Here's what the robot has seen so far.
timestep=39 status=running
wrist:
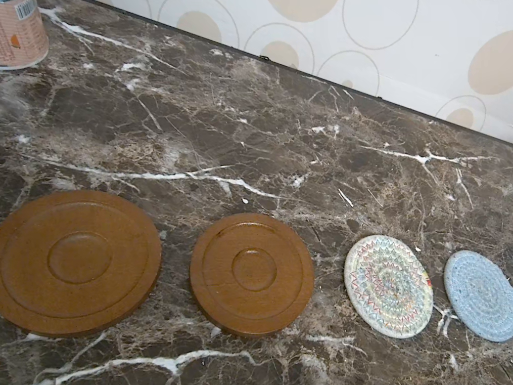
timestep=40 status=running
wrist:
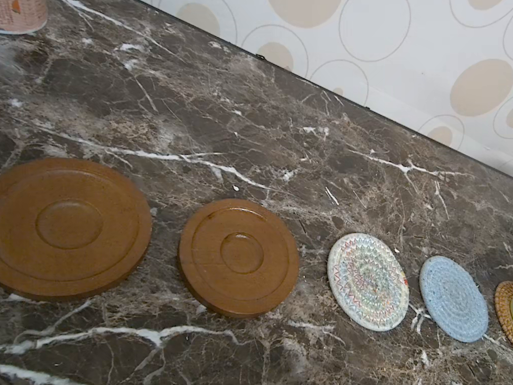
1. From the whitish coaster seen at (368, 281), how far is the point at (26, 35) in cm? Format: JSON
{"answer_cm": 40.0}
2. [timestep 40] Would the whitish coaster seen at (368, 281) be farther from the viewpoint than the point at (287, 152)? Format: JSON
{"answer": false}
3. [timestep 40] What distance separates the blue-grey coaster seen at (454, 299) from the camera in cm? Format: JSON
{"answer_cm": 37.1}
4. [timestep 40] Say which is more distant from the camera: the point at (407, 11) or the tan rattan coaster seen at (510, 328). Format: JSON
{"answer": "point at (407, 11)"}
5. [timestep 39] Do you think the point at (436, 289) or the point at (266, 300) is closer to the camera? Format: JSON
{"answer": "point at (266, 300)"}
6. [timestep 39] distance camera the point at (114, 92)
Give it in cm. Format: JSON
{"answer_cm": 39.8}
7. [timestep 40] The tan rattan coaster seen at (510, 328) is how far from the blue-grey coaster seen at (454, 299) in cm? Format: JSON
{"answer_cm": 10.0}
